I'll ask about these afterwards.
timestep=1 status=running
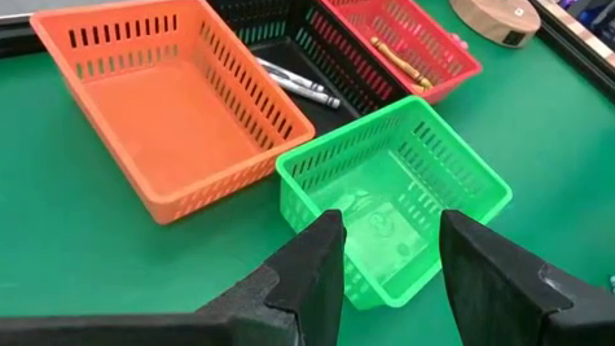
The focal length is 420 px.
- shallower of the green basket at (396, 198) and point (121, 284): point (121, 284)
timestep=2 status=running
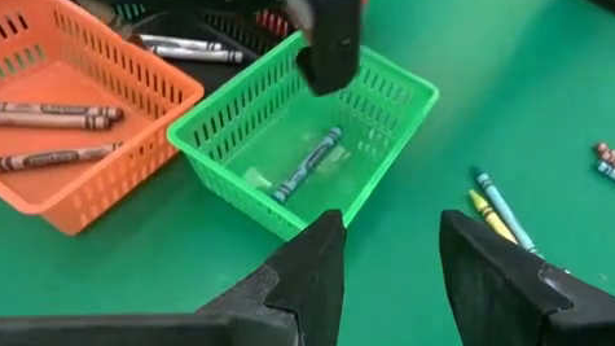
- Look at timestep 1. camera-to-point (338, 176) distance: 0.34 m
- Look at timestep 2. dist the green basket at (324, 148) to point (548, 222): 0.18 m
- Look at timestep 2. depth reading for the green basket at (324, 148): 0.31 m
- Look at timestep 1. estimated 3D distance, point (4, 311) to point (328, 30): 0.30 m
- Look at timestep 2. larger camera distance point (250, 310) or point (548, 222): point (548, 222)
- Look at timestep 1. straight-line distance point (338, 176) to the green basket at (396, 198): 0.05 m
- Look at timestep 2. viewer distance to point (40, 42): 0.31 m
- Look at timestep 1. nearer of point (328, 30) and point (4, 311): point (4, 311)
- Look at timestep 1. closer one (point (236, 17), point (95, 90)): point (95, 90)
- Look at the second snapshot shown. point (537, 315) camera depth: 0.06 m
